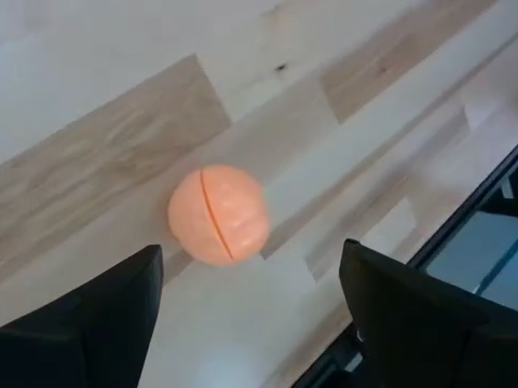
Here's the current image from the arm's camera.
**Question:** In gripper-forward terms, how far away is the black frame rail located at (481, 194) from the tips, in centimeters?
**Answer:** 22.4 cm

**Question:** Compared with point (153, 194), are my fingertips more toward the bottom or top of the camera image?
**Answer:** bottom

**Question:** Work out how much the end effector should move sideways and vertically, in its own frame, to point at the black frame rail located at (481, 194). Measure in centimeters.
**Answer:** right by 24.8 cm, then down by 5.7 cm

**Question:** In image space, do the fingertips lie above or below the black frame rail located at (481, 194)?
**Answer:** below

